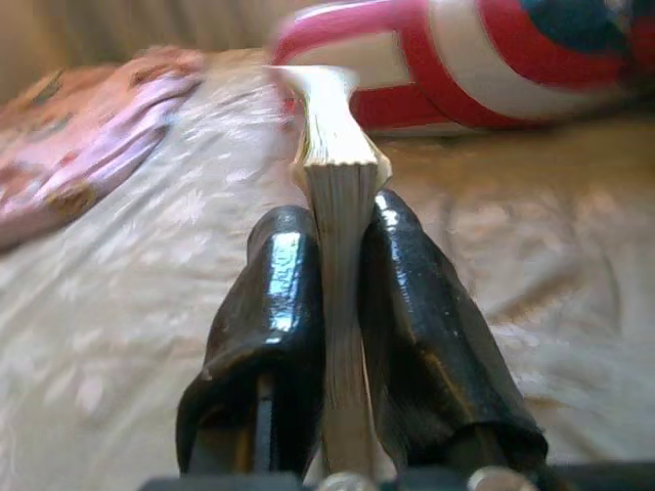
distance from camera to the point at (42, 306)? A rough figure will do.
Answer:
483 millimeters
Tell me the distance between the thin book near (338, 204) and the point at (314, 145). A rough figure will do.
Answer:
13 millimeters
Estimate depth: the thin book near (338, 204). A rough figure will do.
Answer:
75 millimeters
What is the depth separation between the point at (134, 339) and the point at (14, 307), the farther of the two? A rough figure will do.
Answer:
76 millimeters
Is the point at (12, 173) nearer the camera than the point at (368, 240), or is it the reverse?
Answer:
the point at (368, 240)
